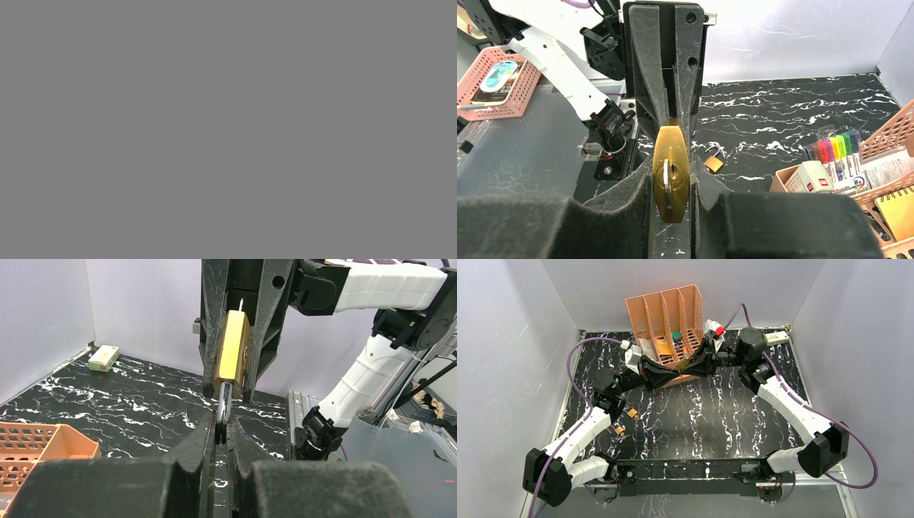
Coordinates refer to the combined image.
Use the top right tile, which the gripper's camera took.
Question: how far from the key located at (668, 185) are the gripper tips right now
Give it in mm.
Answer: The straight-line distance between the gripper tips and the key located at (668, 185) is 53 millimeters.

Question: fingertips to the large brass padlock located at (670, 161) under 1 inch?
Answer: no

